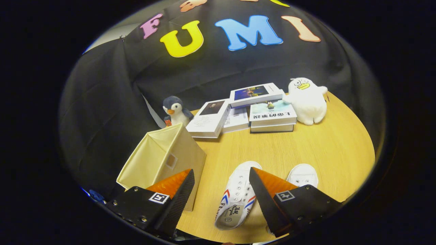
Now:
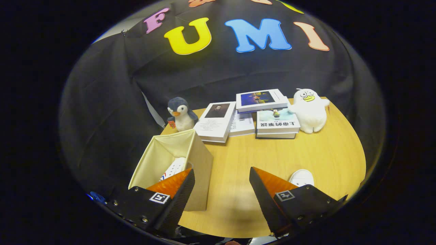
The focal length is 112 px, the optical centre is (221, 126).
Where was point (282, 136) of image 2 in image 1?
[279, 129]
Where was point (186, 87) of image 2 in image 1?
[183, 88]
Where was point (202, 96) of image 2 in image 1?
[200, 96]
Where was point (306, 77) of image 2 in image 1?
[301, 69]
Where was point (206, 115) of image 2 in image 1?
[201, 113]
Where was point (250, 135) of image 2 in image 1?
[245, 130]
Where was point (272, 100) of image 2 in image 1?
[266, 92]
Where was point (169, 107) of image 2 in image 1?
[164, 106]
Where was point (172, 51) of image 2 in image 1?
[169, 54]
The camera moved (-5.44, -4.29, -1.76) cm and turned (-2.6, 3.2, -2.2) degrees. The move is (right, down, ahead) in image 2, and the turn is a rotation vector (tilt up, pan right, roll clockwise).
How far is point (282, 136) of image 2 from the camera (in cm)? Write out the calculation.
In image 1: (279, 129)
Lens distortion: too large to triangulate
Depth ≈ 39.7 cm
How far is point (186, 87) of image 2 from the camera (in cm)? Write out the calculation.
In image 1: (183, 88)
Lens distortion: too large to triangulate
Depth ≈ 79.0 cm
